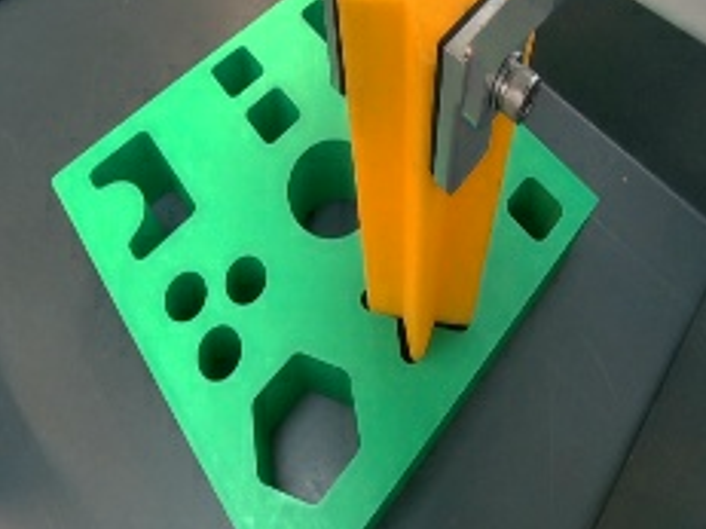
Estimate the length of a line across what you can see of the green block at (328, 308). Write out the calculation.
Physical size ≈ 24.3 cm
Edges: (105, 139), (456, 405)
Apparent size = sqrt((456 - 105)^2 + (405 - 139)^2) = 440 px
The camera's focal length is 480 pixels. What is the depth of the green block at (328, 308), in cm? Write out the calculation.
Depth = focal length * physical size / apparent size = 480 * 24.3 / 440 = 26.5 cm
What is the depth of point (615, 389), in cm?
29.1
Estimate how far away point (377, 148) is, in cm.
16.0
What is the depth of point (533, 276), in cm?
26.4
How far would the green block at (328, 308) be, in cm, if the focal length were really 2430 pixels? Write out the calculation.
Depth = focal length * physical size / apparent size = 2430 * 24.3 / 440 = 134.2 cm
